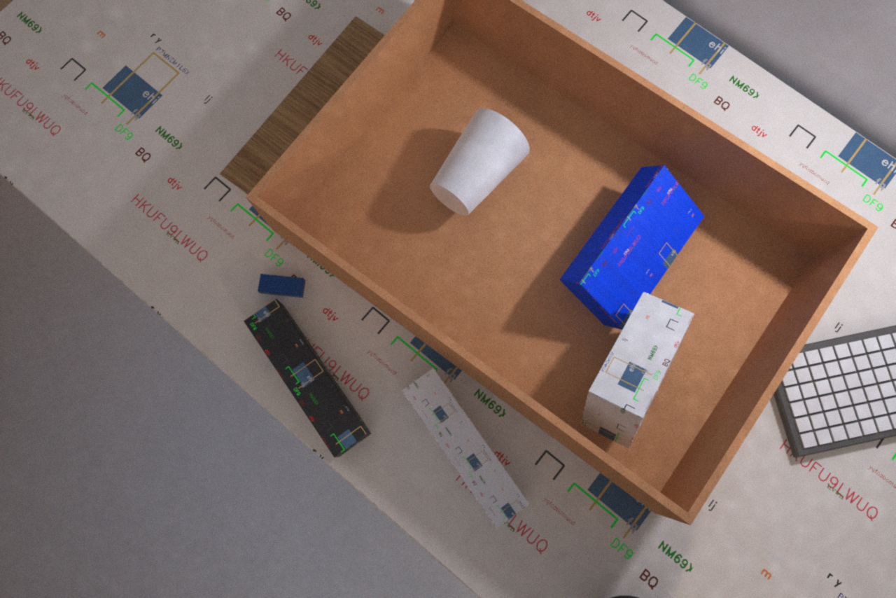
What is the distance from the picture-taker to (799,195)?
2.496ft

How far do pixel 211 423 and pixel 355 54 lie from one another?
116.5 centimetres

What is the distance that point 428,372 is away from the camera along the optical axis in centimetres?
78.2

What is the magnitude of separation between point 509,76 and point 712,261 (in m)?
0.374

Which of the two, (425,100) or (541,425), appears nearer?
(541,425)

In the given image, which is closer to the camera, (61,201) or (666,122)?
(666,122)

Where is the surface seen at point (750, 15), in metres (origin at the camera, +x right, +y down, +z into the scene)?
(0.408, -0.382, 0.874)

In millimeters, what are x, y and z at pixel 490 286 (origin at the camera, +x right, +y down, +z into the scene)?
(55, -16, 840)

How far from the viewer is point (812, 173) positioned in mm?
876

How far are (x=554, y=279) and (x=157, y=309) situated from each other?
51.6 centimetres

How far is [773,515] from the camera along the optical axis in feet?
2.559

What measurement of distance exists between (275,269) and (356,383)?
0.186 m

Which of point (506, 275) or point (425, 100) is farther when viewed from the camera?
point (425, 100)

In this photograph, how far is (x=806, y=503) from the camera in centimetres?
78.3

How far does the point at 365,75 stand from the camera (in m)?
0.792

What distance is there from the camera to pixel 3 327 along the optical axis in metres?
1.781

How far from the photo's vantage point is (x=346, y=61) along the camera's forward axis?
2.998ft
